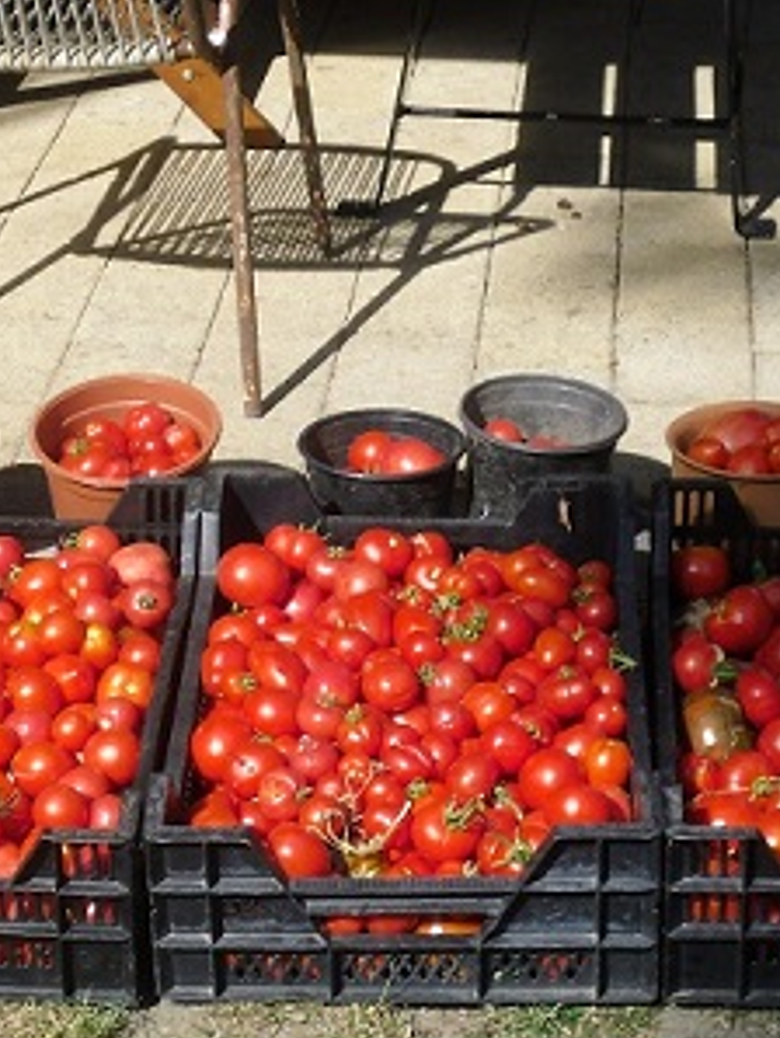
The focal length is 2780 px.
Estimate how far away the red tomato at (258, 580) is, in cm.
257.8
